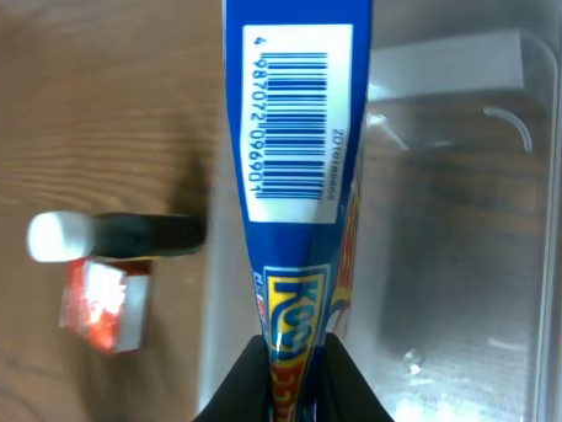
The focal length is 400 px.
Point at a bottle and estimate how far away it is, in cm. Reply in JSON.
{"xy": [69, 235], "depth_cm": 23.4}
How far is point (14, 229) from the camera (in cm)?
50.3
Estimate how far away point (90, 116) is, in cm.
41.8
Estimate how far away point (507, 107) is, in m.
0.205
